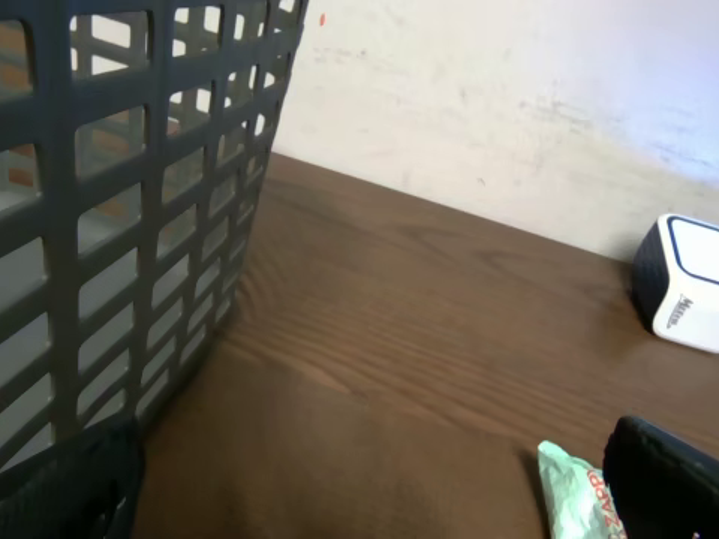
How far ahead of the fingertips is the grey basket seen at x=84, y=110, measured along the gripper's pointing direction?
4.4 cm

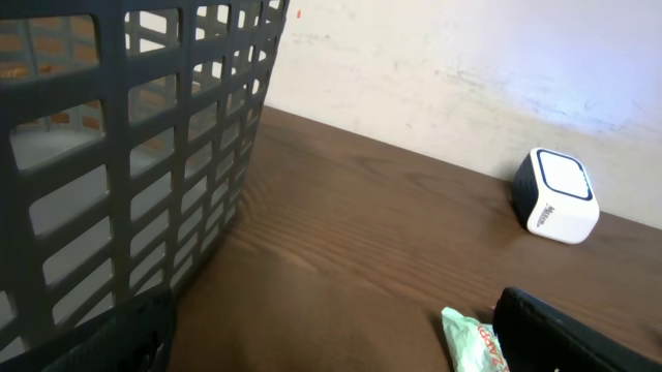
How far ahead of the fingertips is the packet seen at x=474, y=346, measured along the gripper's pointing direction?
10.9 cm

